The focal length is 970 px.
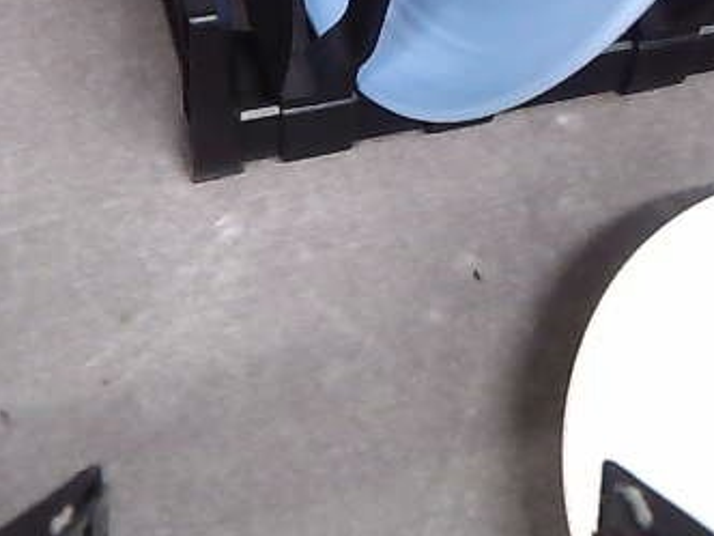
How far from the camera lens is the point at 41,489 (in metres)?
0.269

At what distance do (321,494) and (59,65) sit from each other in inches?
6.46

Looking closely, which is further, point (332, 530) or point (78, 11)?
point (78, 11)

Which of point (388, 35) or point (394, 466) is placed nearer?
point (394, 466)

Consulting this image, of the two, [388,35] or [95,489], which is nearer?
[95,489]

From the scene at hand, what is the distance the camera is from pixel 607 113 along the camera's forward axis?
34.7 centimetres

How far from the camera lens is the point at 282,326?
0.978 feet

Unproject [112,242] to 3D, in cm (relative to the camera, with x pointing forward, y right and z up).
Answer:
(30.1, -7.5, 0.8)

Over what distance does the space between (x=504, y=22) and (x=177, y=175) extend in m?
0.113

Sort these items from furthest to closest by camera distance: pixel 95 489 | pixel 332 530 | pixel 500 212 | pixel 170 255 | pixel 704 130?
pixel 704 130, pixel 500 212, pixel 170 255, pixel 332 530, pixel 95 489

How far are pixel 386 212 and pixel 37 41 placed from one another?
129 millimetres

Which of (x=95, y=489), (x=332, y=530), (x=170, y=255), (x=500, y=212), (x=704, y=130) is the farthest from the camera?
(x=704, y=130)

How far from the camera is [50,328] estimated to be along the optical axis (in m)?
0.288

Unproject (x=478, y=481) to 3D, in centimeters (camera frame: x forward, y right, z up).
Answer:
(28.8, 3.6, -6.3)

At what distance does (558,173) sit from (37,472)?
19.1 centimetres

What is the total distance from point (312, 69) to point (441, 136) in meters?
0.055

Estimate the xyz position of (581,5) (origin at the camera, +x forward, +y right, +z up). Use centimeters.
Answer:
(23.9, 5.5, 6.4)

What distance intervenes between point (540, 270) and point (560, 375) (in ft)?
0.117

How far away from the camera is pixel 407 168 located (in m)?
0.326

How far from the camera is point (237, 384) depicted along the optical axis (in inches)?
11.37

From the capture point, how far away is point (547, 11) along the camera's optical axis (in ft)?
0.848

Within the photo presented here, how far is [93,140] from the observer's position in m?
0.314

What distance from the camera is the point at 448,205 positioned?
1.059 ft
